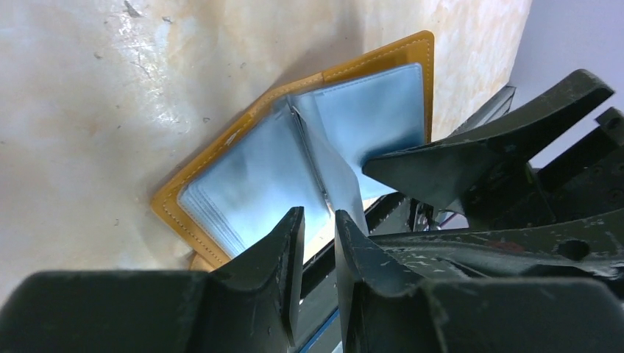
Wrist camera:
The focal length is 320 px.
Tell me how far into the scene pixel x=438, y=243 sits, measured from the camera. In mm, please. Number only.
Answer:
130
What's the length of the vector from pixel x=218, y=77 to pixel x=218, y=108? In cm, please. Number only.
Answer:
1.3
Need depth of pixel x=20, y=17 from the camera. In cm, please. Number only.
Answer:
8.2
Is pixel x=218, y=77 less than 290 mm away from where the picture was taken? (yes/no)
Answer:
yes
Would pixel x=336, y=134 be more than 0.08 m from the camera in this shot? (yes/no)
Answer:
yes
